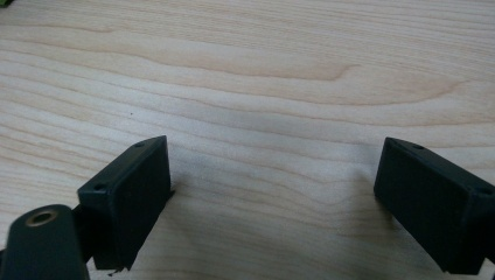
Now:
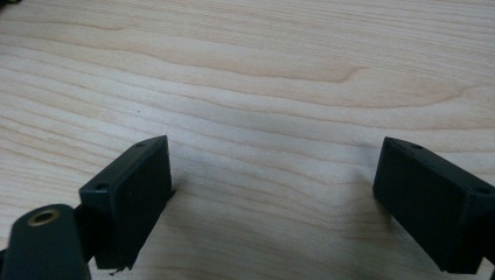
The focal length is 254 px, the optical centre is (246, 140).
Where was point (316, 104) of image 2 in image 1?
[310, 102]
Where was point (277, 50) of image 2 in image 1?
[269, 50]
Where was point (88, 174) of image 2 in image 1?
[81, 178]
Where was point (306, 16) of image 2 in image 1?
[298, 15]
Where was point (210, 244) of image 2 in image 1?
[206, 245]
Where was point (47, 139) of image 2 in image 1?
[39, 144]
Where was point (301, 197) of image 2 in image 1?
[296, 196]
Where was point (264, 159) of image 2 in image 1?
[258, 158]
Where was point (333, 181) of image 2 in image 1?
[327, 179]
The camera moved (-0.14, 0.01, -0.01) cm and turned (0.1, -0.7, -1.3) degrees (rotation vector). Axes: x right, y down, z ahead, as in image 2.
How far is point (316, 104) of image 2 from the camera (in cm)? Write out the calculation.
Same point in image 1: (310, 102)
Lens distortion: small
With the camera's turn undone = (310, 102) rotated by (-0.1, 0.7, 1.3) degrees = (314, 104)
Disparity in x = 314 - 316 = -2 px, too small to triangulate
Depth: about 11.8 cm
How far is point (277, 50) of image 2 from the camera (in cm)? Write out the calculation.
Same point in image 1: (269, 50)
Lens distortion: small
With the camera's turn undone = (269, 50) rotated by (-0.1, 0.7, 1.3) degrees = (274, 51)
Disparity in x = 274 - 277 = -3 px, too small to triangulate
Depth: about 13.5 cm
